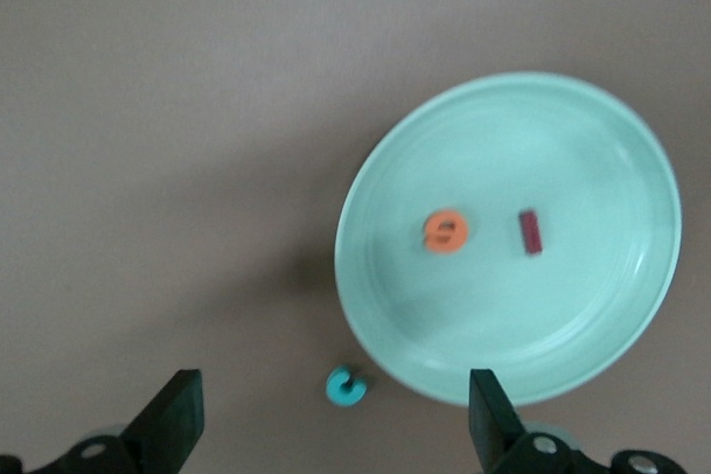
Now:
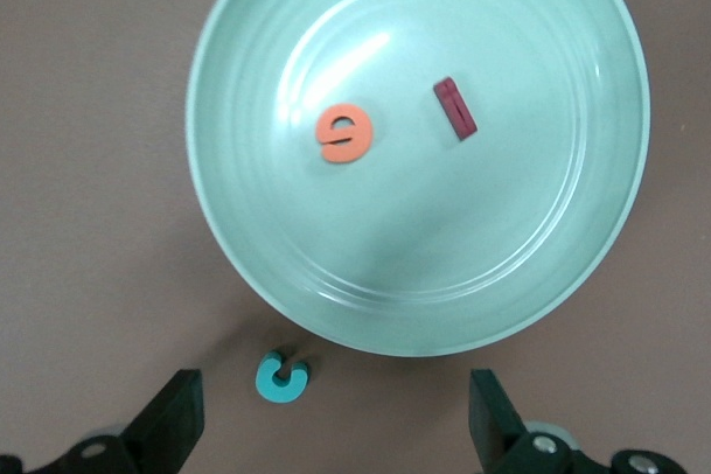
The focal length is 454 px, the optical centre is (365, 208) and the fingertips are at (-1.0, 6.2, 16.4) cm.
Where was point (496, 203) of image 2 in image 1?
[538, 304]
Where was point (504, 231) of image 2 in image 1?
[538, 324]
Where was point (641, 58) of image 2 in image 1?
[677, 248]
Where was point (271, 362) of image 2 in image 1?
[342, 375]
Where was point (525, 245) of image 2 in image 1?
[550, 339]
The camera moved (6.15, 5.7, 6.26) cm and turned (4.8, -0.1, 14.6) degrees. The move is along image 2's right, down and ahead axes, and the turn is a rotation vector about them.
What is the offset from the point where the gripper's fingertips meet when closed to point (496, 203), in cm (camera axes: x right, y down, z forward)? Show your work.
Same point in image 1: (538, 304)
Lens distortion: small
Corrected for the turn = (538, 304) rotated by (-4.8, 0.1, -14.6) degrees = (566, 296)
Parallax in y = 296 - 203 = 93 px
Pixels from centre = 296 - 208 = 88 px
Depth = (focal length × move down - pixels from centre × move ahead) / parallax = (454 × 5.7 - 88 × 6.26) / 93 = (2587.8 - 550.88) / 93 = 2036.92 / 93 = 21.9 cm
Right of the camera = (x - centre x) × depth / focal length = (496 - 365) × 21.9 / 454 = 6.3 cm
Down from the camera = (y - centre y) × depth / focal length = (203 - 208) × 21.9 / 454 = -0.2 cm
From the fingertips = (right, down, depth) - fingertips = (6.3, -0.2, 21.9) - (-1.0, 6.2, 16.4) = (7.3, -6.4, 5.5) cm
Would closing now pinch that exact spot? no
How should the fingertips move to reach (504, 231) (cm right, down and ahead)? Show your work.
Same point in image 1: (538, 324)
Lens distortion: small
Corrected for the turn = (538, 324) rotated by (-4.8, 0.1, -14.6) degrees = (572, 316)
Parallax in y = 316 - 231 = 85 px
Pixels from centre = 316 - 208 = 108 px
Depth = (focal length × move down - pixels from centre × move ahead) / parallax = (454 × 5.7 - 108 × 6.26) / 85 = (2587.8 - 676.08) / 85 = 1911.72 / 85 = 22.5 cm
Right of the camera = (x - centre x) × depth / focal length = (504 - 365) × 22.5 / 454 = 6.9 cm
Down from the camera = (y - centre y) × depth / focal length = (231 - 208) × 22.5 / 454 = 1.1 cm
From the fingertips = (right, down, depth) - fingertips = (6.9, 1.1, 22.5) - (-1.0, 6.2, 16.4) = (7.9, -5.1, 6.1) cm
Would closing now pinch that exact spot? no
